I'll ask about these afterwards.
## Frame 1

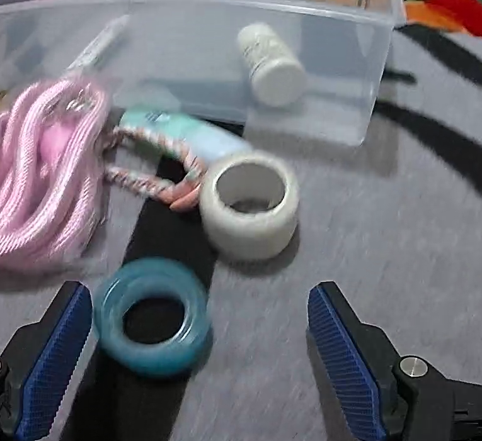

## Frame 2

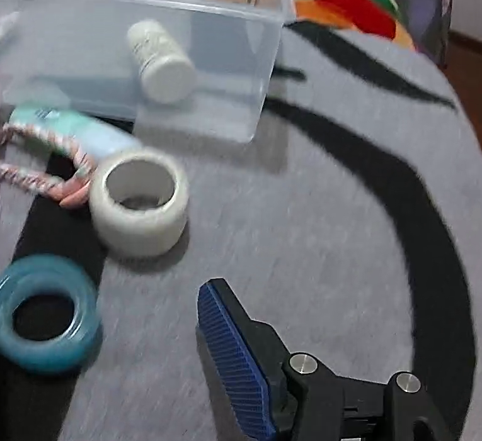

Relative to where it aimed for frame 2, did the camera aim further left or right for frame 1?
left
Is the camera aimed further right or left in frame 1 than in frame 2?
left
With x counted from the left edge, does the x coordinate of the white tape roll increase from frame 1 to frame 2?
no
